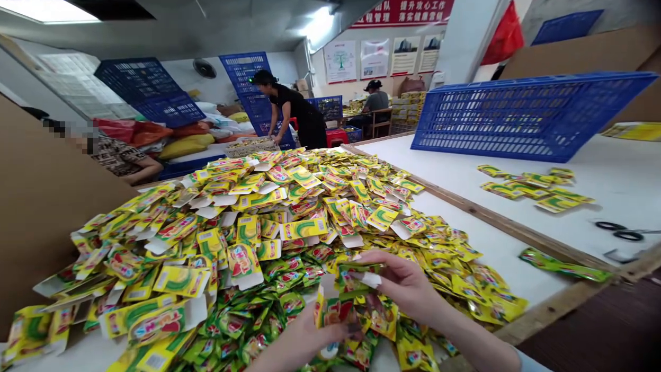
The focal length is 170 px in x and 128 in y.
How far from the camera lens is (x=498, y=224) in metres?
0.506

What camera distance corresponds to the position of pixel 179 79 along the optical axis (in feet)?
11.717

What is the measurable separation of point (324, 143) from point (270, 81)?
99.7 centimetres

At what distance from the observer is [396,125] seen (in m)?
3.269

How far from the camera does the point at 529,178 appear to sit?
0.679m

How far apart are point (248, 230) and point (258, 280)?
14.6cm

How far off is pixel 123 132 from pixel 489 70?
138.82 inches

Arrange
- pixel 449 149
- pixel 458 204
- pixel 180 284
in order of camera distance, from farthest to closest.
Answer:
pixel 449 149, pixel 458 204, pixel 180 284

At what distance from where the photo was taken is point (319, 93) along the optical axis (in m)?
3.962

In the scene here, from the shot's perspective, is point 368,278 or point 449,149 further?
point 449,149

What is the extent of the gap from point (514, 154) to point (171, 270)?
1.502 metres

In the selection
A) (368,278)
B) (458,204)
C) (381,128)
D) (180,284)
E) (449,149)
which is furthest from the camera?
(381,128)

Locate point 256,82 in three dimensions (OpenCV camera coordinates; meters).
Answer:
(-0.660, -1.228, 1.432)

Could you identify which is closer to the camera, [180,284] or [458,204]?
[180,284]

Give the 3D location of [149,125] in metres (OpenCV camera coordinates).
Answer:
(-2.205, -0.978, 1.903)

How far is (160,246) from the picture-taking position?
1.170 feet

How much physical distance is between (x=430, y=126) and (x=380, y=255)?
111.5 cm

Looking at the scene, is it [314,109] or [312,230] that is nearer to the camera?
[312,230]

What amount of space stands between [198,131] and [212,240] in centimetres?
274.9

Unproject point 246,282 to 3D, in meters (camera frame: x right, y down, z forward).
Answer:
(-0.183, 0.277, 0.356)

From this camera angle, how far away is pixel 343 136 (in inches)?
88.74

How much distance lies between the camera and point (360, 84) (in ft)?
13.253

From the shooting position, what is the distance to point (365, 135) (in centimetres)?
322.1
